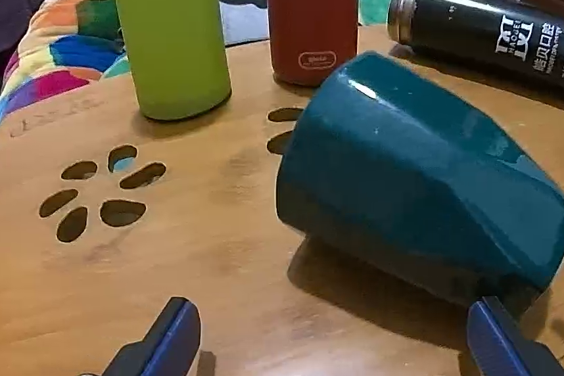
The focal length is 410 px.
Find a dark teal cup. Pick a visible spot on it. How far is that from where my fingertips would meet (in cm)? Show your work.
Where the fingertips would meet: at (335, 301), depth ≈ 13.1 cm
Dark teal cup: at (394, 173), depth ≈ 11.5 cm
Ahead = object depth - fingertip depth = 11.5 - 13.1 = -1.6 cm
Right of the fingertips ≈ 1.7 cm
Down from the fingertips ≈ -4.1 cm
Total distance = √(ahead² + right² + down²) = √((-1.6)² + 1.7² + (-4.1)²) = 4.7 cm
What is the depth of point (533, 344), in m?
0.09
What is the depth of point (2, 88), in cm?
48.9
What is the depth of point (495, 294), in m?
0.12
